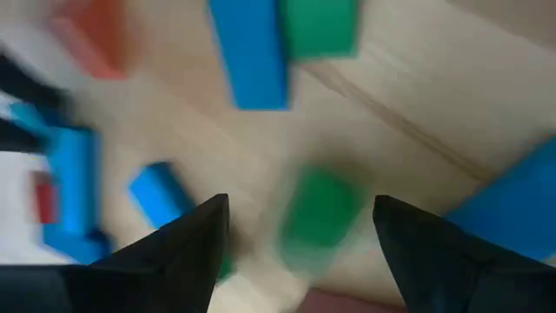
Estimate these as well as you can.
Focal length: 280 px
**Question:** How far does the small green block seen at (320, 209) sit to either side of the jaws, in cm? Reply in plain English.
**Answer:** Lining my fingers up with the small green block seen at (320, 209) takes a sideways move of 0.7 cm to the right.

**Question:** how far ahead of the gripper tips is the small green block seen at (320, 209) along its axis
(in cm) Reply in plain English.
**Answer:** The small green block seen at (320, 209) lies ahead of the gripper tips, along the gripper axis, by 0.8 cm.

